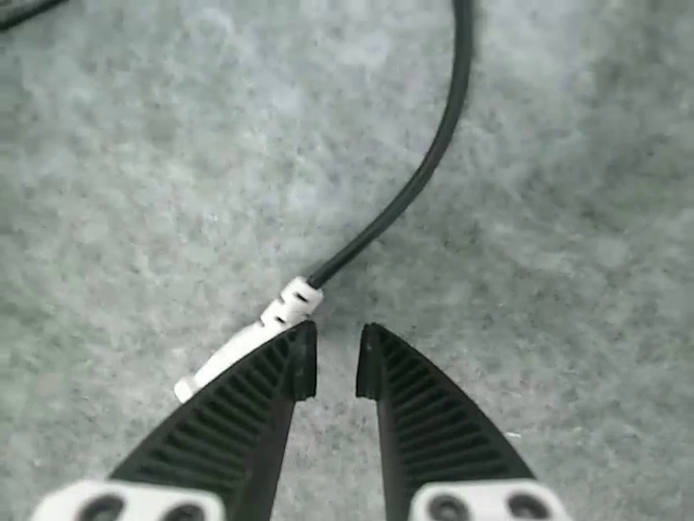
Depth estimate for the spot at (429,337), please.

12.6 cm

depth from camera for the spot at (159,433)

8.7 cm

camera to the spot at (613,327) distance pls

12.3 cm

